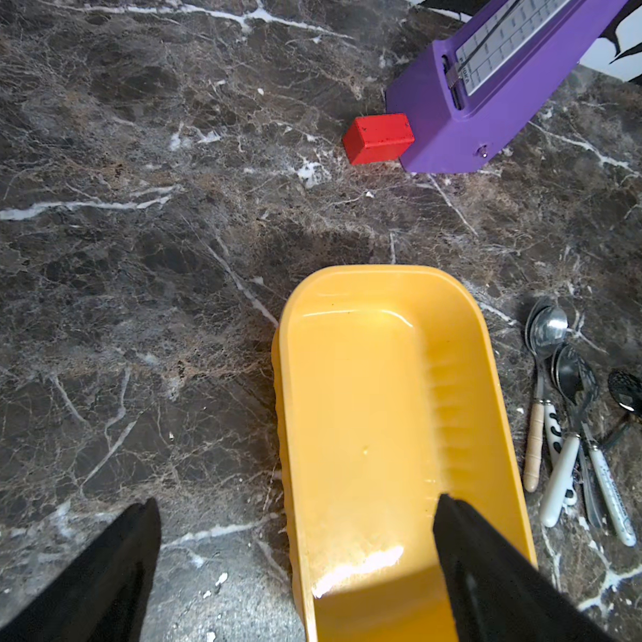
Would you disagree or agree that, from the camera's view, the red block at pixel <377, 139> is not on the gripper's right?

Disagree.

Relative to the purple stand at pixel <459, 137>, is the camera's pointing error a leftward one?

Yes.

